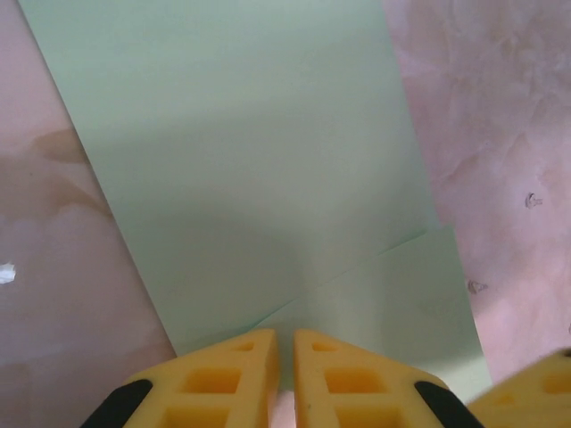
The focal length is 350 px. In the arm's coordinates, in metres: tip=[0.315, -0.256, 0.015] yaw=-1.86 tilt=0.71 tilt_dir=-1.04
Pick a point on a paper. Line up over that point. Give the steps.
Paper: at (244, 128)
Spot straight below the gripper: (279, 343)
Offset right in the image ~ -0.011 m
Offset up in the image ~ 0.057 m
Image right, in the arm's axes = (cos(yaw), sin(yaw)) = (cos(-1.86), sin(-1.86)) = (-0.285, -0.958)
Image up, in the arm's axes = (-sin(yaw), cos(yaw)) = (0.958, -0.285)
Move = offset right * image right + offset up * image up = -0.011 * (-0.285, -0.958) + 0.057 * (0.958, -0.285) = (0.058, -0.006) m
Goal = tip + move = (0.315, -0.256) + (0.058, -0.006) = (0.373, -0.262) m
Distance to move = sqrt(0.058**2 + (-0.006)**2) = 0.058 m
Lined up already (within 0.02 m)? 0.058 >= 0.02, so no
